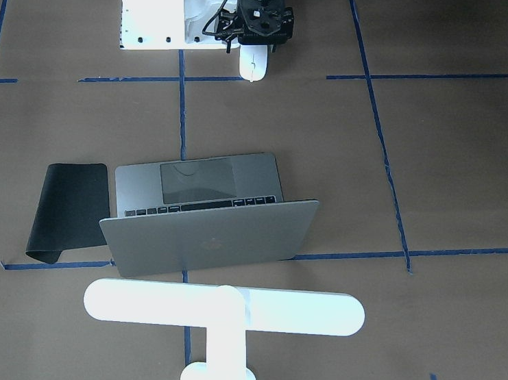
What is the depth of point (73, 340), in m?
0.775
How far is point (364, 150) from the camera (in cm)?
94.8
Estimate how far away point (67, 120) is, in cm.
94.4
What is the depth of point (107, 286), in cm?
46.4
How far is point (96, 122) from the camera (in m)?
0.946
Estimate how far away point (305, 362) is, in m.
0.775
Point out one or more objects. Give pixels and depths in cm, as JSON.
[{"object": "grey laptop", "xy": [203, 216], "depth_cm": 65.3}]
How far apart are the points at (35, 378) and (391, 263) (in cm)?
63.3
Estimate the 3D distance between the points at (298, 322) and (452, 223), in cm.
56.2
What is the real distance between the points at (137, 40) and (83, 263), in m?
0.497
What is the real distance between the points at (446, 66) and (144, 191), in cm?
72.1
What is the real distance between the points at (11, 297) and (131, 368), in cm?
23.8
